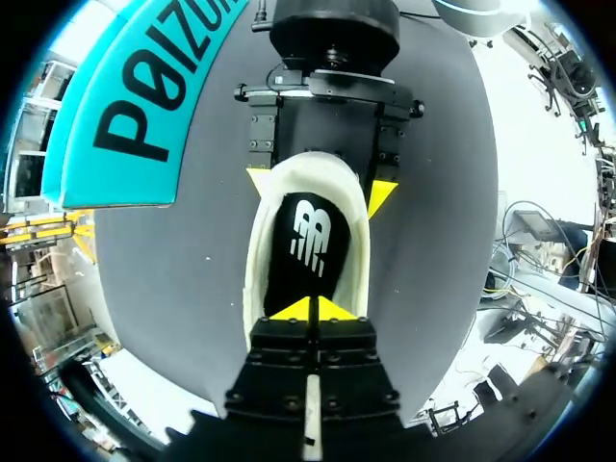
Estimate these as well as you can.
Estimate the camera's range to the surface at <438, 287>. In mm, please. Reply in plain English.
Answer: From the lens, the surface at <438, 287> is about 192 mm away.
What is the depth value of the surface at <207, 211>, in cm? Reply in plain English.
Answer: In this image, the depth of the surface at <207, 211> is roughly 20.8 cm.
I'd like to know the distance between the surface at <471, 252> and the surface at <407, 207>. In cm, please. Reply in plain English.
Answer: The distance separating the surface at <471, 252> and the surface at <407, 207> is roughly 10.6 cm.
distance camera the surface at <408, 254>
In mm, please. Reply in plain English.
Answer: The z-distance from the camera to the surface at <408, 254> is 192 mm.
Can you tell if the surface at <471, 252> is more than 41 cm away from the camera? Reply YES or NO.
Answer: NO
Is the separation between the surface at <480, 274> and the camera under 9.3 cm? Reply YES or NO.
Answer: NO
